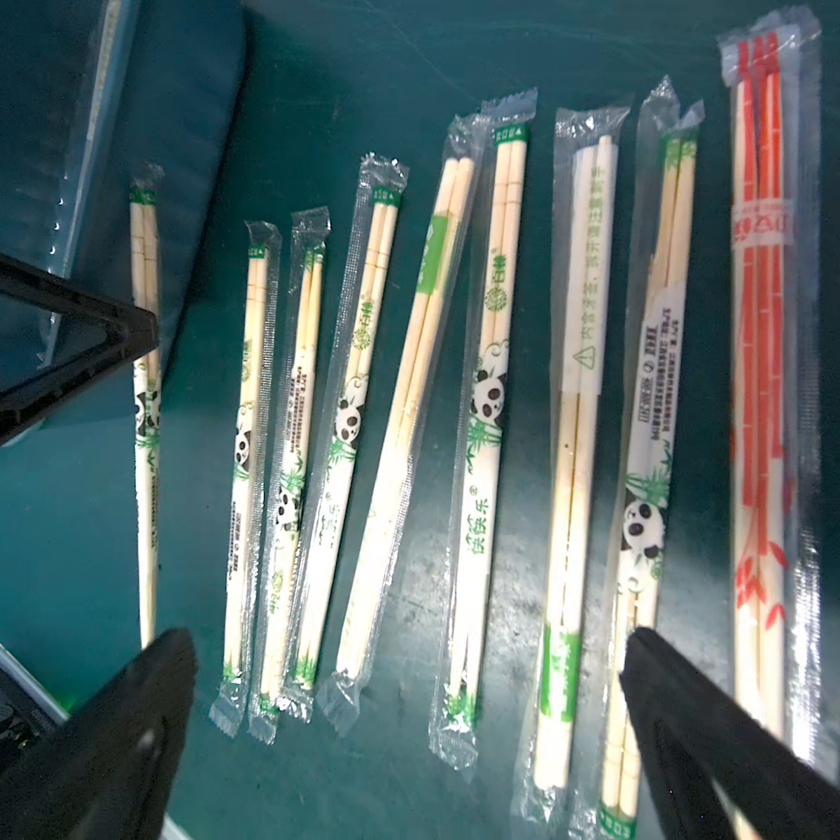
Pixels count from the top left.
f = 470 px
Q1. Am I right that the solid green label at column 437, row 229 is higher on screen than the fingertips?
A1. yes

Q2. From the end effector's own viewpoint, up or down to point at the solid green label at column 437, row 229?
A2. up

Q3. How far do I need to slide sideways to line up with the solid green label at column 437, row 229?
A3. right 1.4 cm

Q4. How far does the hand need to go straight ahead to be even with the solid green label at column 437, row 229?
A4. 12.5 cm

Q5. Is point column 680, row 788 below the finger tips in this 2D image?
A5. yes

